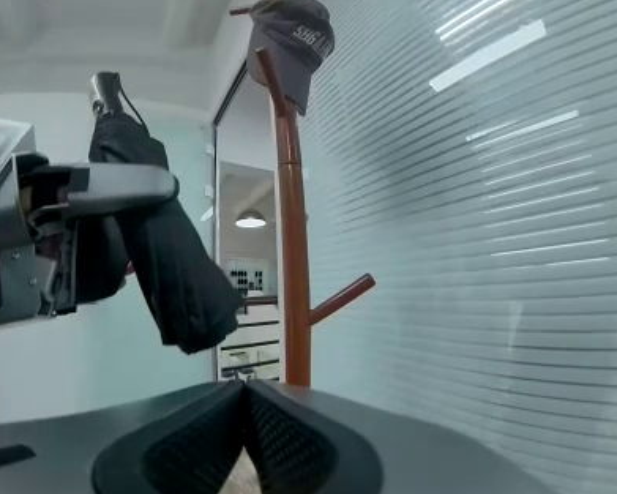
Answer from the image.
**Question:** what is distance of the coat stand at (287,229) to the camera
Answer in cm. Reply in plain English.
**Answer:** Along the camera's viewing axis, the coat stand at (287,229) is 29.8 cm out.

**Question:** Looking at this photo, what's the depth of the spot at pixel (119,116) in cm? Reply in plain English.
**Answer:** The camera is separated from the spot at pixel (119,116) by 16.4 cm.

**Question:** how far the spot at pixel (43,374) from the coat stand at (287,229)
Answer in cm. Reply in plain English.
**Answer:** The actual distance between the spot at pixel (43,374) and the coat stand at (287,229) is close to 162.6 cm.

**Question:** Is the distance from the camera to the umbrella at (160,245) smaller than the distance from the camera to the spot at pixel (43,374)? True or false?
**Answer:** true

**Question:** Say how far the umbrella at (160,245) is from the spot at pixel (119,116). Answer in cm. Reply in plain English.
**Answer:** distance from the umbrella at (160,245) to the spot at pixel (119,116) is roughly 14.4 cm

